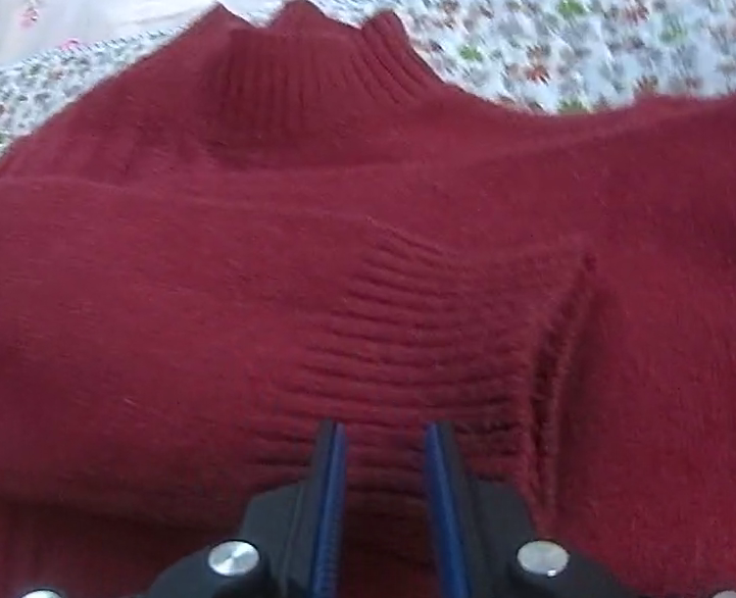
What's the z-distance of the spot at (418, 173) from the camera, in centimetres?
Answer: 21.2 cm
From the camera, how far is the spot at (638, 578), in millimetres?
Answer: 100 mm
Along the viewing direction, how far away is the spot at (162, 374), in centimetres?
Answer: 16.5 cm
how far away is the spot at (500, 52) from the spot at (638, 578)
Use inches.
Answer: 9.7 in
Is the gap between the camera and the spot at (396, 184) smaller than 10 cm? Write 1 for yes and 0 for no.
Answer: 0
